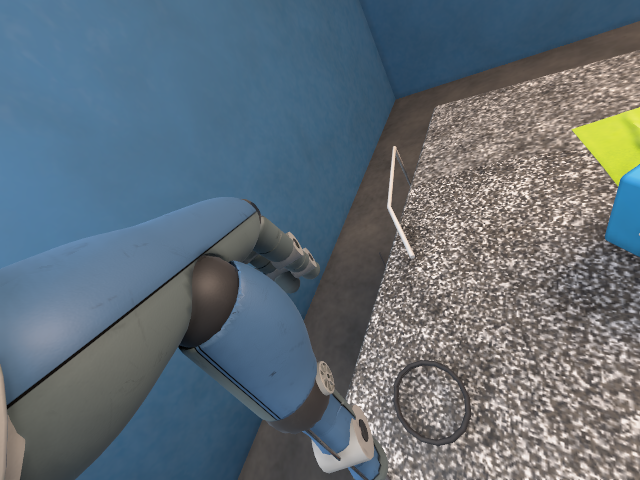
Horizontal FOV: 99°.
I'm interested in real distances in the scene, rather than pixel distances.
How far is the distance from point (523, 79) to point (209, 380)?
2.766 metres

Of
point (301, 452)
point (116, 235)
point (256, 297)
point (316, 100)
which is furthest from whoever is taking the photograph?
point (316, 100)

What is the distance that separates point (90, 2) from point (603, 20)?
283.9 centimetres

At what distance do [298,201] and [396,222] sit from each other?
3.369 feet

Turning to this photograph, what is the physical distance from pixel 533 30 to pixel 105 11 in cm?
258.4

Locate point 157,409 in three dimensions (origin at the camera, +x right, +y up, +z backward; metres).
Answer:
(-0.640, -0.667, -1.080)

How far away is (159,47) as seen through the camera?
3.496ft

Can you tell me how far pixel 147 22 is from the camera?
1.032 metres

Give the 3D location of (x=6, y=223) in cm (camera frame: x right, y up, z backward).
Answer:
(-87.8, 4.6, -76.8)

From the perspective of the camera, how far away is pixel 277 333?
119 mm

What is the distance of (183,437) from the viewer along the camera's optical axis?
1.161 m

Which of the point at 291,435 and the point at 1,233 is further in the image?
the point at 291,435

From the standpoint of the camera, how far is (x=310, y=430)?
0.471 feet

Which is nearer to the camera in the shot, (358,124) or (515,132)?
(515,132)

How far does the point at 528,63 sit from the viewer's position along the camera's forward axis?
2.051m

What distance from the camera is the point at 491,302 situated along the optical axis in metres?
0.532

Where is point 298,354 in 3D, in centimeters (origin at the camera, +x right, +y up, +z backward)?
(-1.0, -5.3, -12.8)

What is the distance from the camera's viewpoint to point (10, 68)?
2.524ft

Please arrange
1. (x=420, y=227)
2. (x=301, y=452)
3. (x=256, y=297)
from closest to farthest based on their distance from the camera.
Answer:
(x=256, y=297) → (x=420, y=227) → (x=301, y=452)

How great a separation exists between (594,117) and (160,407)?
1656 mm

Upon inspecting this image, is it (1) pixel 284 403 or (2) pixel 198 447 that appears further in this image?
(2) pixel 198 447

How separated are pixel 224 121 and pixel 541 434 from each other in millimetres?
1444

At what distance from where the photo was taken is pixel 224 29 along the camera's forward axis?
1.280 meters
